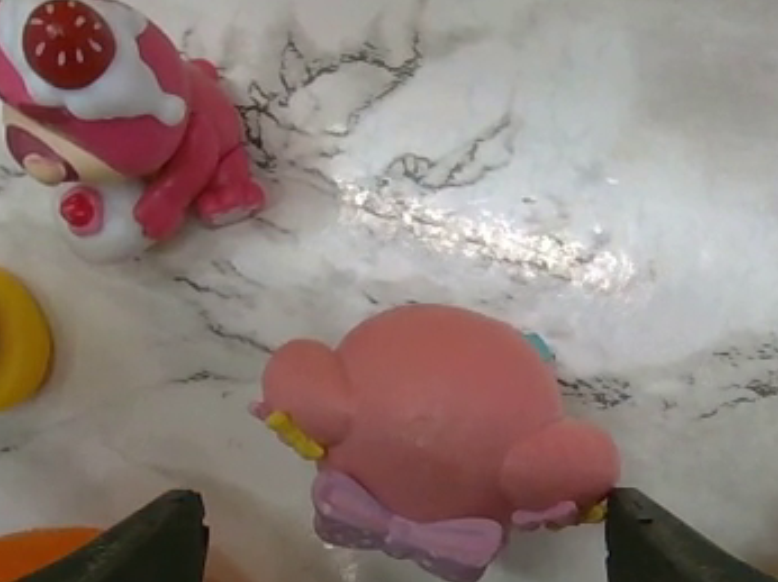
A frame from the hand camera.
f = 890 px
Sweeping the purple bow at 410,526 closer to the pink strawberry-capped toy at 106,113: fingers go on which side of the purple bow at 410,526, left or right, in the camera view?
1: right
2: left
1
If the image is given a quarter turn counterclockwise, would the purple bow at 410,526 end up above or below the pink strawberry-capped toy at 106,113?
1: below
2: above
2
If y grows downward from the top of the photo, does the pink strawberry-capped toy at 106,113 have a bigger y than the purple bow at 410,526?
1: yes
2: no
2
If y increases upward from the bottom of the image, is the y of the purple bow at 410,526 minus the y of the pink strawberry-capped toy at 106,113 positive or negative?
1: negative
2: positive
1
